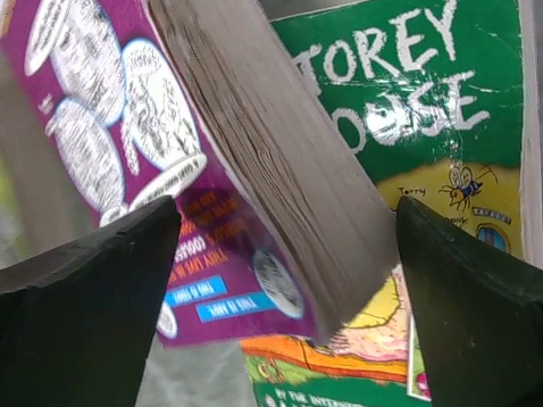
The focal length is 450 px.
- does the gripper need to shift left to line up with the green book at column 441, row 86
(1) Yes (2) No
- (2)
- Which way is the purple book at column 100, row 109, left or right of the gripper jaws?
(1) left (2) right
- (1)
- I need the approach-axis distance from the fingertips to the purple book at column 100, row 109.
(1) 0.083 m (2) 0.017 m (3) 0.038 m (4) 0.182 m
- (3)
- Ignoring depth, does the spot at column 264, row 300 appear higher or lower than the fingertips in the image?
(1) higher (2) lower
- (2)
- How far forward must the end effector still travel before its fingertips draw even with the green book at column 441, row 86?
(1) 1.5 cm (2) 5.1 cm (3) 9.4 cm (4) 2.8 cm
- (1)
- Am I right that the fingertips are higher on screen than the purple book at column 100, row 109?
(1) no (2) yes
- (1)
